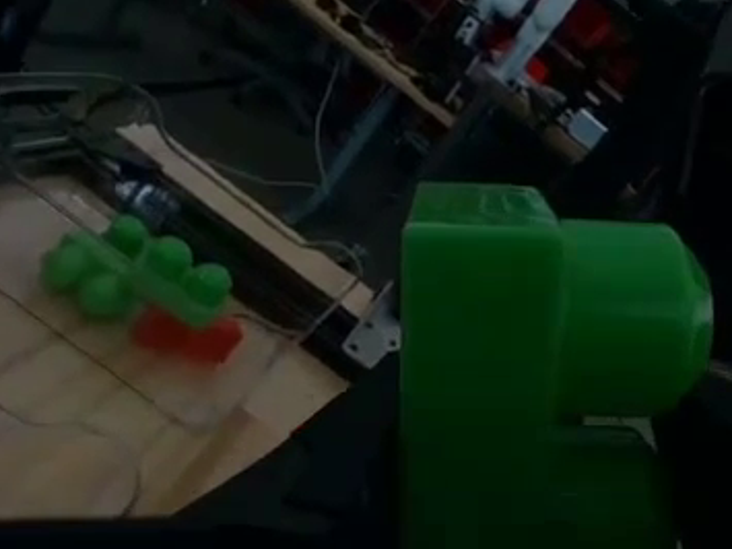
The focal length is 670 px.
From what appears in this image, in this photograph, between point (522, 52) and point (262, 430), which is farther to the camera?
point (522, 52)

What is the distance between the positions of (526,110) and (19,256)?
217.7 cm

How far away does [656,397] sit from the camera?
8.0 cm

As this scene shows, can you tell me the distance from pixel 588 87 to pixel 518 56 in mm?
404

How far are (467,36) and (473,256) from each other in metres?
2.65

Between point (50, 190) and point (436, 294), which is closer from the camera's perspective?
point (436, 294)

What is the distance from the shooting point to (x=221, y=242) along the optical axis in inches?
25.59

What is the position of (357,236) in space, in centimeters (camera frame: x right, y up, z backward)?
(-2.2, 16.2, -288.4)

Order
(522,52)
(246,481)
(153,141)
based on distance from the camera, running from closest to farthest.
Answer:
(246,481) < (153,141) < (522,52)

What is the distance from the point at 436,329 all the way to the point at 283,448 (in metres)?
0.02

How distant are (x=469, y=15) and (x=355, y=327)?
7.123ft

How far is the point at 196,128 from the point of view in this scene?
111.66 inches

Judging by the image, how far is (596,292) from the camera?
0.266 feet

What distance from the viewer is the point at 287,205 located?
2761mm

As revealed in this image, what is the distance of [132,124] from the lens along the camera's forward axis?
72.0 centimetres

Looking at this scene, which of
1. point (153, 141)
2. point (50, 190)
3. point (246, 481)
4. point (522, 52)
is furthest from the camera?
point (522, 52)

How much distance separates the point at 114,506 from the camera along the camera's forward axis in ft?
1.29

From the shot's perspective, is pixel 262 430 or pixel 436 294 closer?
pixel 436 294

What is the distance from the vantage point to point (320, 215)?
2.88 metres

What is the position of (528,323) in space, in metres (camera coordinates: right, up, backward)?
(0.019, -0.006, -0.077)

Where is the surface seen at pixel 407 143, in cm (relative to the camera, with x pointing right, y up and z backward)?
(20.3, 61.2, -313.8)

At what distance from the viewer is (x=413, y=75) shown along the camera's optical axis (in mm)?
2652
